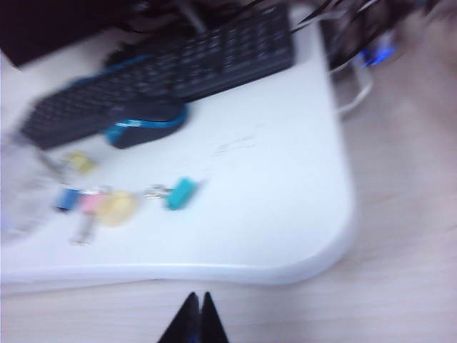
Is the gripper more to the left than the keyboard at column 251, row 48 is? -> yes
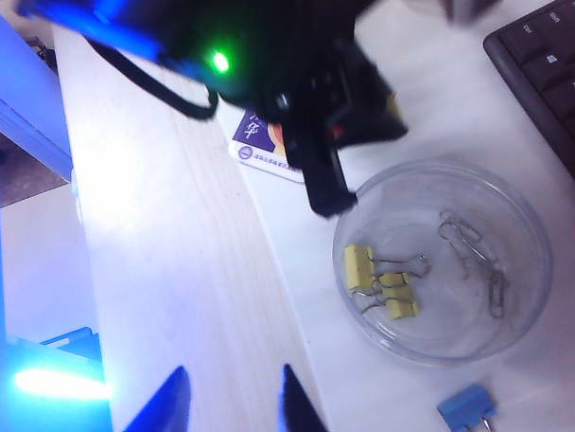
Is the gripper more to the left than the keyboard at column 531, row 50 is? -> yes
